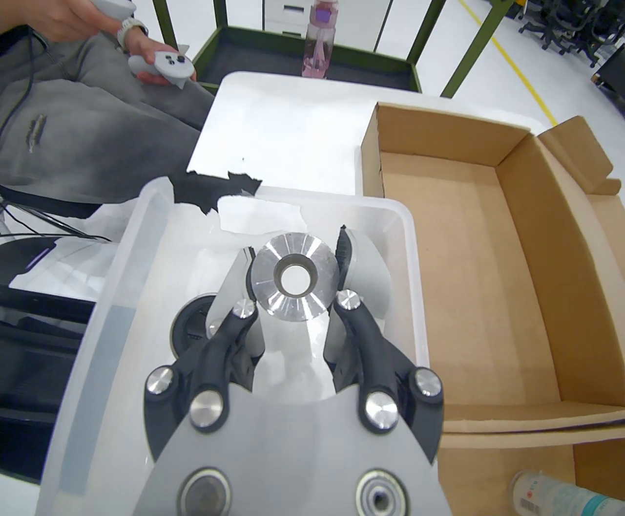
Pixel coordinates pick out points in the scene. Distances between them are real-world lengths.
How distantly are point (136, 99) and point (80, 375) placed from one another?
0.500m

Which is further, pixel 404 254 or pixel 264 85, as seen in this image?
pixel 264 85

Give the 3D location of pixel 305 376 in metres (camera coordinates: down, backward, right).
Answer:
(0.117, -0.209, -0.001)

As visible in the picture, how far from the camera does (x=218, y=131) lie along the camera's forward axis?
0.329m

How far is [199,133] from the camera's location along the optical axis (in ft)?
1.359

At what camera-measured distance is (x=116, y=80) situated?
1.359 feet

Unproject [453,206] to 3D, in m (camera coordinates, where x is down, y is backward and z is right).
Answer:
(-0.053, -0.297, 0.191)

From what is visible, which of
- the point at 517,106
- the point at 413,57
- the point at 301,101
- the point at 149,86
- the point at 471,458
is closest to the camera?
the point at 471,458

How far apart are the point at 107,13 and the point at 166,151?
0.311 meters

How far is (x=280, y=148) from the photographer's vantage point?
324 mm

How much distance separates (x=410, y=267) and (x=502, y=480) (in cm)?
21.9

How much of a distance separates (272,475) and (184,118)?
1.806 ft

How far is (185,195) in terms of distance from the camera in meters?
0.177

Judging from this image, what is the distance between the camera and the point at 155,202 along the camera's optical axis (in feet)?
0.552

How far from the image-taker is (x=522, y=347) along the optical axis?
22.8 centimetres

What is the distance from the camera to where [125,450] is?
0.173 metres

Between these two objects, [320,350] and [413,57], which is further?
[413,57]
